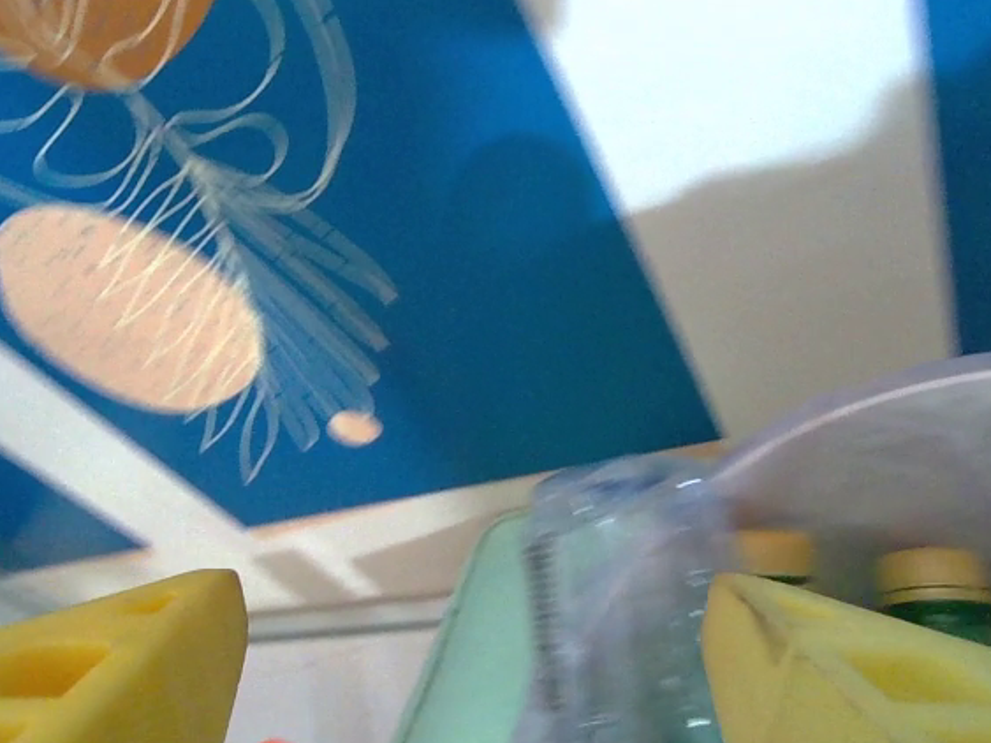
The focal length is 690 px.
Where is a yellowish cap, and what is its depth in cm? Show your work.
Location: (916, 573)
Edge pixels: (935, 547), (936, 598)
Apparent size = √((936 − 935)² + (598 − 547)²) = 51 px
Actual size ≈ 1.7 cm
Depth = focal length × actual size ÷ apparent size = 690 × 1.7 ÷ 51 = 23.0 cm
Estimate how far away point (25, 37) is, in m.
0.298
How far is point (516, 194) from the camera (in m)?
0.320
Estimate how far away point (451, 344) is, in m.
0.400
